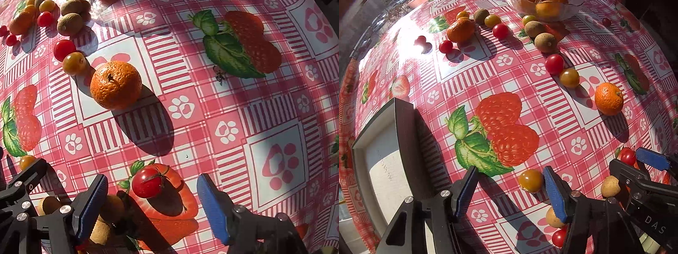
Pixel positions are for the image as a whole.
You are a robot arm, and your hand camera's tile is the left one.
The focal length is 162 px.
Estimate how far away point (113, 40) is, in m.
0.127
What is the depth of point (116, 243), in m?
0.128
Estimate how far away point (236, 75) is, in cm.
11.5
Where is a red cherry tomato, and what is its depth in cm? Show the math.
Pixel: (148, 182)
Edges: (139, 170), (156, 195)
Size in pixels = sqrt((156 - 139)^2 + (195 - 170)^2) = 30 px
Physical size: about 2.2 cm
Depth = focal length * physical size / size in pixels = 162 * 2.2 / 30 = 11.9 cm
